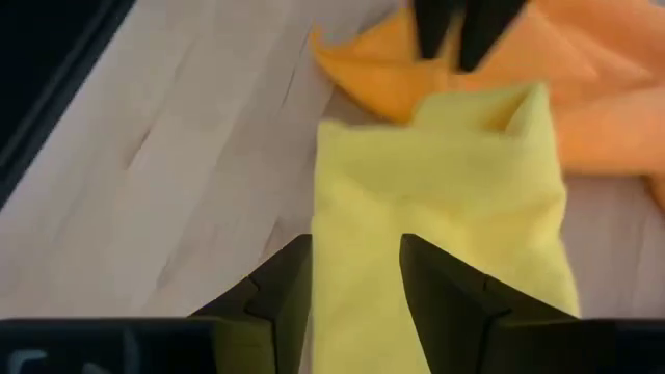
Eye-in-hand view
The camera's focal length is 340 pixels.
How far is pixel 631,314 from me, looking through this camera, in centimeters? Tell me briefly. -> Seen from the camera, pixel 631,314 lies at a depth of 17 centimetres.
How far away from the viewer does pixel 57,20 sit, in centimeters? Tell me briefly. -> The estimated depth of pixel 57,20 from the camera is 22 centimetres.
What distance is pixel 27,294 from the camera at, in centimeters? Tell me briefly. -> From where the picture was taken, pixel 27,294 is about 18 centimetres away.
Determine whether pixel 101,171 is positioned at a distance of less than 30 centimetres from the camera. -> Yes
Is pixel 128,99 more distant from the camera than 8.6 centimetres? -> Yes
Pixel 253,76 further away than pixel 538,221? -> Yes
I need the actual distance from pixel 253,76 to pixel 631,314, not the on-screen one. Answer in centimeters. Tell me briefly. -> distance from pixel 253,76 to pixel 631,314 is roughly 24 centimetres
